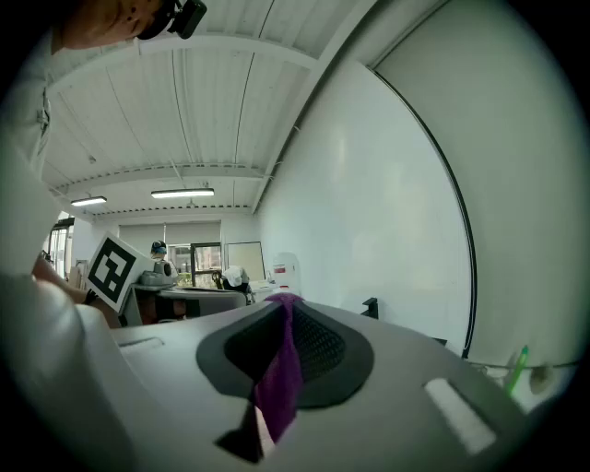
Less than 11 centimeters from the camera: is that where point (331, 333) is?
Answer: yep
